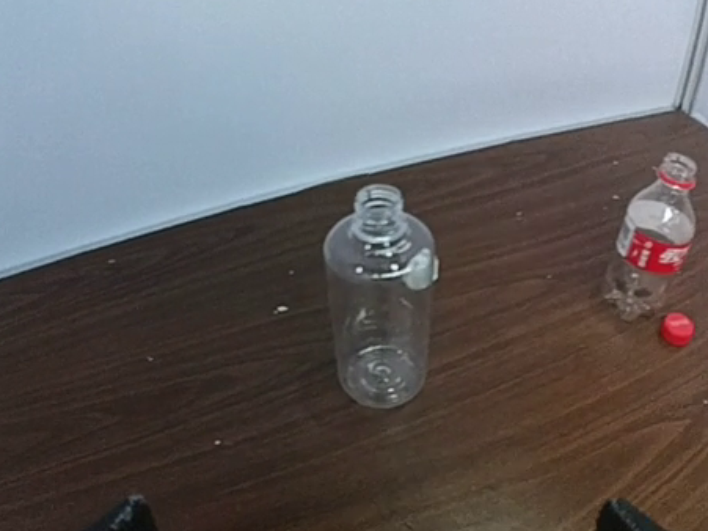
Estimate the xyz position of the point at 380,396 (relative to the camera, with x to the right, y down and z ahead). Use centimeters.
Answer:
(1.9, 9.5, 37.6)

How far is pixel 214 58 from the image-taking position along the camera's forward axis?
0.512m

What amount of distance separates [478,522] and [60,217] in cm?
53.4

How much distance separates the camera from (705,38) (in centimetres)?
70.3

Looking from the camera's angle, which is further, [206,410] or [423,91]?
[423,91]

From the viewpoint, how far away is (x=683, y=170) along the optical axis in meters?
0.347

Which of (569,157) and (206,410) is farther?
(569,157)

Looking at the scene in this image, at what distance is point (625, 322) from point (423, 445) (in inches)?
8.82

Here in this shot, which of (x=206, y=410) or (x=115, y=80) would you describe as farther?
(x=115, y=80)

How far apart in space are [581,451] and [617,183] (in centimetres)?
38.6

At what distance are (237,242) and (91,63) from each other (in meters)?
0.246

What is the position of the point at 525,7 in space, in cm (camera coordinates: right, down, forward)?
(21.6, -33.0, 59.3)

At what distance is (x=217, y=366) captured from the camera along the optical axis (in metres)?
0.427

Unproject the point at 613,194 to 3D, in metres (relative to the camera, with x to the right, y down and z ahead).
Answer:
(0.314, -0.087, 0.584)

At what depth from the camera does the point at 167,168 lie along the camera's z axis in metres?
0.566

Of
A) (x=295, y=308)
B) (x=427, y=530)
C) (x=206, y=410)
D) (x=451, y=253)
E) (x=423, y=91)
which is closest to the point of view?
(x=427, y=530)

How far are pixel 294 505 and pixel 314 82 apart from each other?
0.437 metres

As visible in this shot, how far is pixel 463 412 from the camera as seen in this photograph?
38.4 cm

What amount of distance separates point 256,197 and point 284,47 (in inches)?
6.95

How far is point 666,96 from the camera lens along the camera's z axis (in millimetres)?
777

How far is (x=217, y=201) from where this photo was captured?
614 millimetres

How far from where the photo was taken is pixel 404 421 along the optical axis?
381 millimetres

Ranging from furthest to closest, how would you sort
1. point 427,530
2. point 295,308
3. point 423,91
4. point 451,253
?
point 423,91, point 451,253, point 295,308, point 427,530
